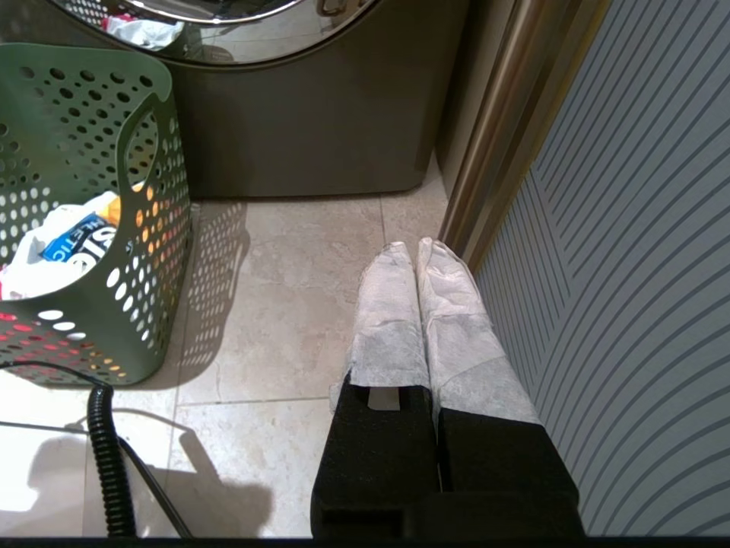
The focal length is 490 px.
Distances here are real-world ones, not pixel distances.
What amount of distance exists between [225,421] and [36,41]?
565 mm

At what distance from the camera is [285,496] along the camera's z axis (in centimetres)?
63.9

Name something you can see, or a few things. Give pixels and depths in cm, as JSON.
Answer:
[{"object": "striped panel", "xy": [683, 267], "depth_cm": 23.4}]

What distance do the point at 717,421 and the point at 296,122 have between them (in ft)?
2.242

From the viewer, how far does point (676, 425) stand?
0.242 m

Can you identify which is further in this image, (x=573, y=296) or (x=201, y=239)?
(x=201, y=239)

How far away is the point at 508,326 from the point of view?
0.452 m

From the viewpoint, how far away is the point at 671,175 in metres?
0.240

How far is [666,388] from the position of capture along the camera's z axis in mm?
248

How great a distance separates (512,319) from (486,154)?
19.0 centimetres

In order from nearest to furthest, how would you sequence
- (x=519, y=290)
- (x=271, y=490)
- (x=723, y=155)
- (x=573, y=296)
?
(x=723, y=155)
(x=573, y=296)
(x=519, y=290)
(x=271, y=490)

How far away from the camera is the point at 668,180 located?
0.242 meters

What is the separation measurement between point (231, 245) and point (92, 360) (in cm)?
32.2

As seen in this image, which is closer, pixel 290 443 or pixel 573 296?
pixel 573 296

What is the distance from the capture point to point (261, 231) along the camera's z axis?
0.888 metres

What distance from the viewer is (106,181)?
2.662ft

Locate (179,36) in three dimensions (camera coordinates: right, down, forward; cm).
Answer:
(-24.0, -30.7, 63.0)

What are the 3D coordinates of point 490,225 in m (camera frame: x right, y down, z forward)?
(0.121, -0.047, 0.469)
